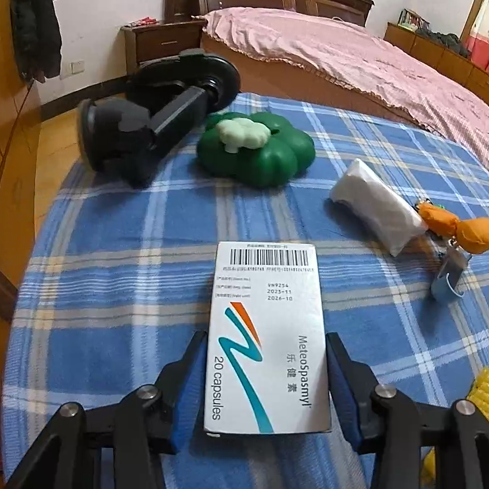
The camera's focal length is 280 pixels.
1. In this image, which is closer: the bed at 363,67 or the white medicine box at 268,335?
The white medicine box.
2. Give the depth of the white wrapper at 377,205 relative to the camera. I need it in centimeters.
17.5 centimeters.
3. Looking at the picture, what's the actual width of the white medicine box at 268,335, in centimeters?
4.8 centimeters.
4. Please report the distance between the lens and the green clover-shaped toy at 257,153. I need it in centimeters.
18.1 centimeters.
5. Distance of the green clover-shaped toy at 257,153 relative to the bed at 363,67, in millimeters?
983 millimeters.
